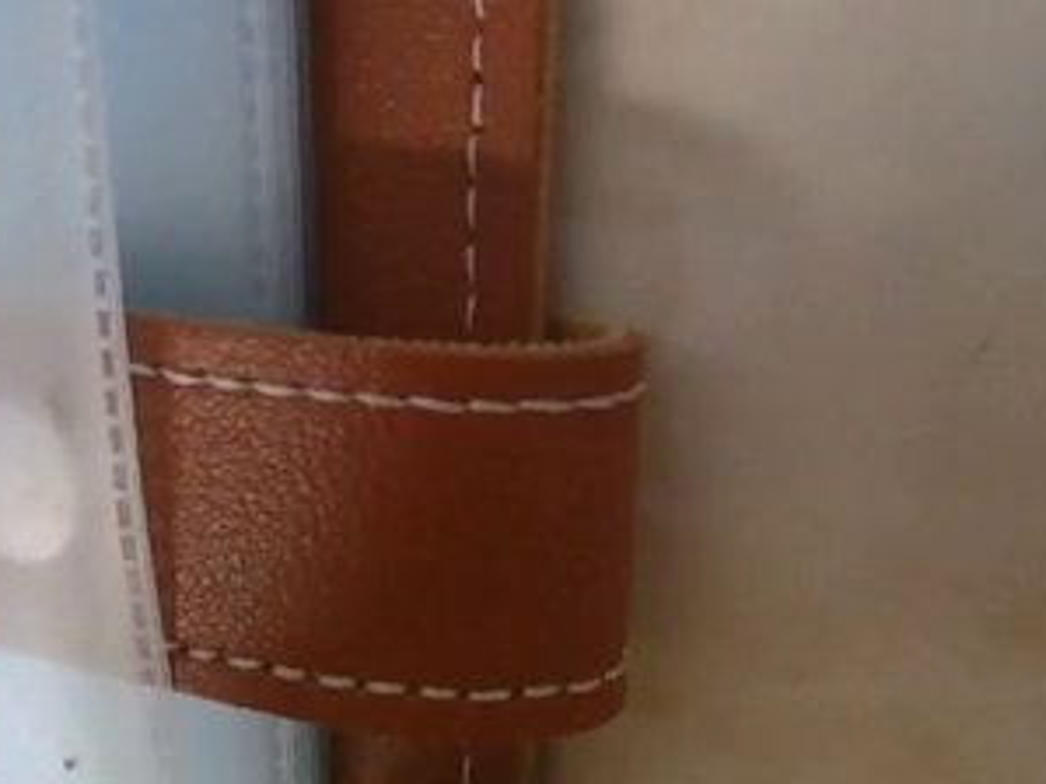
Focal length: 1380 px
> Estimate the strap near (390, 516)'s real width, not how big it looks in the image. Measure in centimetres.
2.6 cm
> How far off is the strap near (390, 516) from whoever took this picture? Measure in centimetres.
7.2 cm
